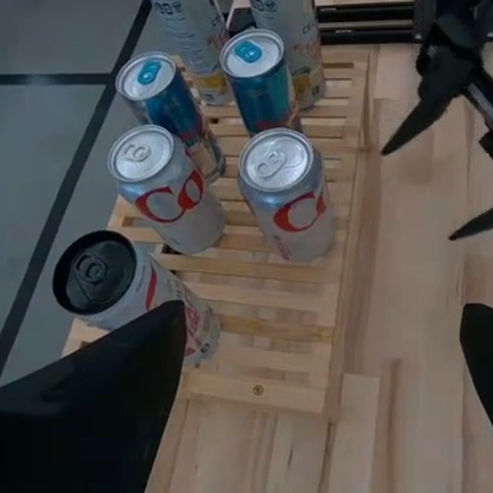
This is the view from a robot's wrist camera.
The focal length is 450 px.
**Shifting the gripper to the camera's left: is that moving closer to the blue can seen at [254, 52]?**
Yes

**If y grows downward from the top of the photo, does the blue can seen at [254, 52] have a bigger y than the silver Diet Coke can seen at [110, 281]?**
No

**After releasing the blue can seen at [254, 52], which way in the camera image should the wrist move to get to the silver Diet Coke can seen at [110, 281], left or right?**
Left

